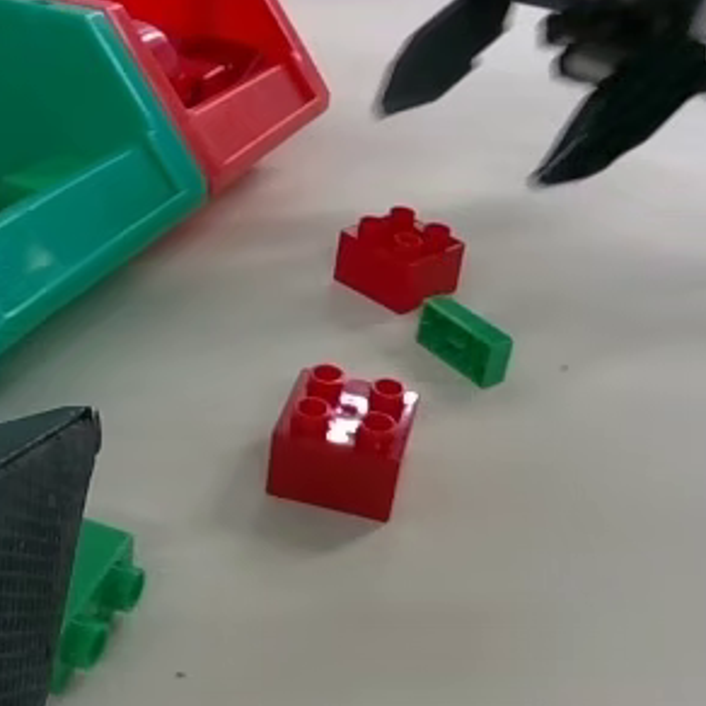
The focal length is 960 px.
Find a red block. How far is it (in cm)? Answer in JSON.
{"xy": [342, 431], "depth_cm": 22.4}
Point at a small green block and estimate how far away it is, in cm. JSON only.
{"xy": [105, 576], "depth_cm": 18.1}
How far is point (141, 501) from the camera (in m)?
0.221
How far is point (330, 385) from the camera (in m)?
0.232
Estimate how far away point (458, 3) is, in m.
0.347
